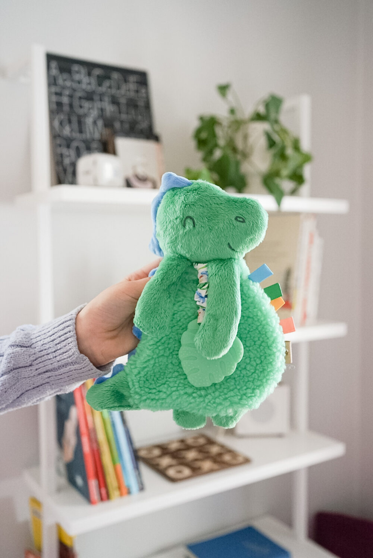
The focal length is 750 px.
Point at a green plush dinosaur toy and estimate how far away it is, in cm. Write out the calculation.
Location: (209, 328)
Edges: (187, 427), (214, 185)
Size in the image = √((214 - 187)² + (427 - 185)²) = 244 px
Physical size ≈ 25.3 cm
Distance from the camera = focal length · physical size / size in the image = 750 · 25.3 / 244 = 77.8 cm
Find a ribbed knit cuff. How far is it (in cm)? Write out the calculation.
Location: (64, 351)
Edges: (47, 323), (83, 381)
Size in the image = √((83 - 47)² + (381 - 323)²) = 68 px
Physical size ≈ 8.2 cm
Distance from the camera = focal length · physical size / size in the image = 750 · 8.2 / 68 = 90.4 cm
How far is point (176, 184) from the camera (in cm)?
79.7
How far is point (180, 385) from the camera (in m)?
0.777
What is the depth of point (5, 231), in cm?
131.3
